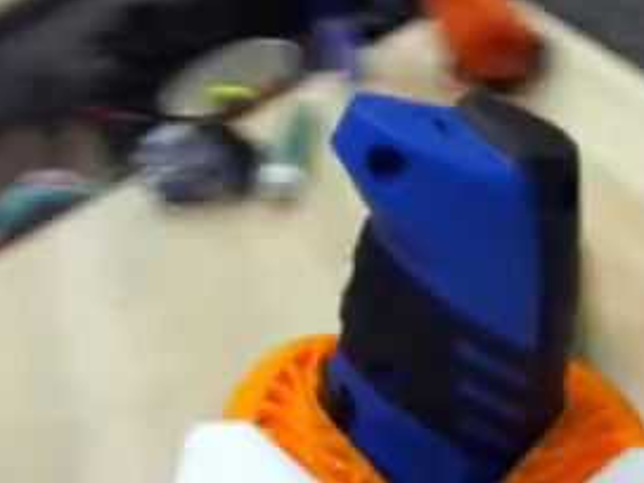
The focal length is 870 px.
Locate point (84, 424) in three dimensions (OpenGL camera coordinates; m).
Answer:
(-0.182, -0.143, -0.689)

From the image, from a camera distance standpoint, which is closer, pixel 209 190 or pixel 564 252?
pixel 564 252

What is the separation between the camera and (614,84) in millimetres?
737

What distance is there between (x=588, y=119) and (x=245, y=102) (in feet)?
1.322

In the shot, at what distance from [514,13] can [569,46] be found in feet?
0.228

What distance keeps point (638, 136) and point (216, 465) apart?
60.6 centimetres

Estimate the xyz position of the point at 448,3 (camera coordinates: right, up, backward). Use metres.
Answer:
(0.123, 0.229, -0.841)

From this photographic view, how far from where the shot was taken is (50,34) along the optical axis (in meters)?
3.517

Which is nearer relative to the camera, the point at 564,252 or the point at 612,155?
the point at 564,252

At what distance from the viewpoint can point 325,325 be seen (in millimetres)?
661

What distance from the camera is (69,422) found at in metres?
0.698

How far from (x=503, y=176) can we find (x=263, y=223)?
64.5 cm

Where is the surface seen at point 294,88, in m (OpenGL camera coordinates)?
(-0.027, 0.166, -0.966)

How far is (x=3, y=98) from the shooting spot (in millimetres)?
3007

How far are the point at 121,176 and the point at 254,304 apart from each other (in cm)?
47.8

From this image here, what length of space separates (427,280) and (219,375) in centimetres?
52.5

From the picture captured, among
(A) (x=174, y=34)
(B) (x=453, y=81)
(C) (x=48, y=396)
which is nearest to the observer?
(C) (x=48, y=396)

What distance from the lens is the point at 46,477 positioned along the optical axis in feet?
2.171

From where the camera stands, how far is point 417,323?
163 mm

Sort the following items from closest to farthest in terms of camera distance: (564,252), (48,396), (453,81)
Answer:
(564,252), (48,396), (453,81)

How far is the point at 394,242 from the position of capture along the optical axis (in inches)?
6.38

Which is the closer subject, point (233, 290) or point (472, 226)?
point (472, 226)

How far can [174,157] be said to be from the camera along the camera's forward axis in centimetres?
87.7
